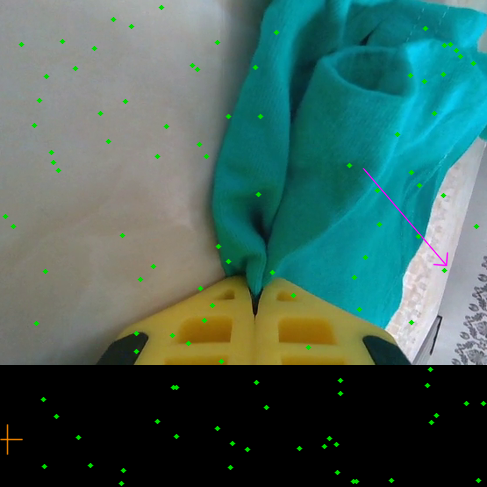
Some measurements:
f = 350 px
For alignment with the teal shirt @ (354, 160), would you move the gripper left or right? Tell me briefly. Right.
